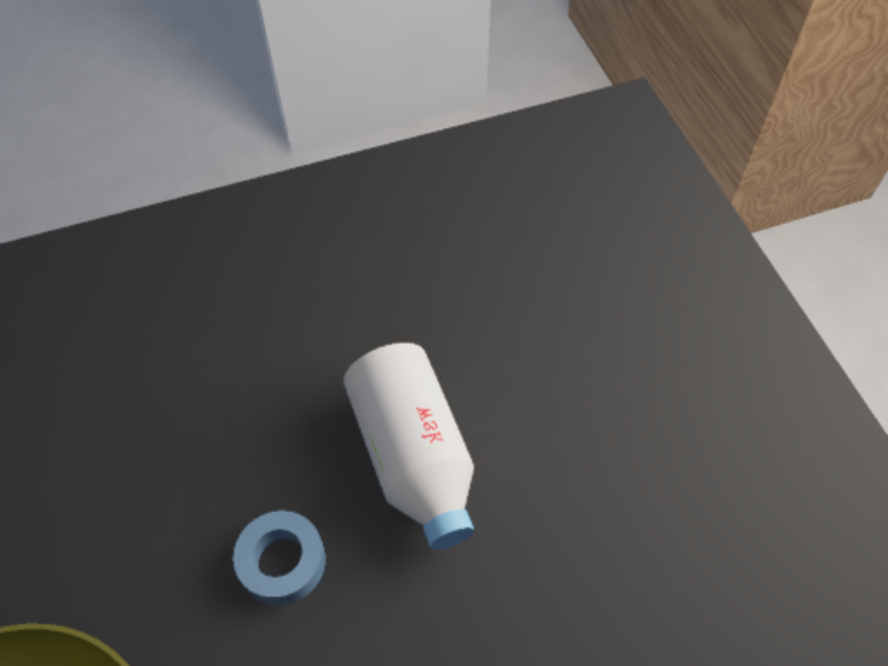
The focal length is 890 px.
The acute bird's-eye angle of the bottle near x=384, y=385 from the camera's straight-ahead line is 20°.
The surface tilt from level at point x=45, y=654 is 55°.
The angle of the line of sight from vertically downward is 32°.
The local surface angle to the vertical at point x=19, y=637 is 15°.
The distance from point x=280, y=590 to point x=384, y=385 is 146 millimetres.
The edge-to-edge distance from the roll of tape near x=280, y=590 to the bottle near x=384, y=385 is 49 millimetres.
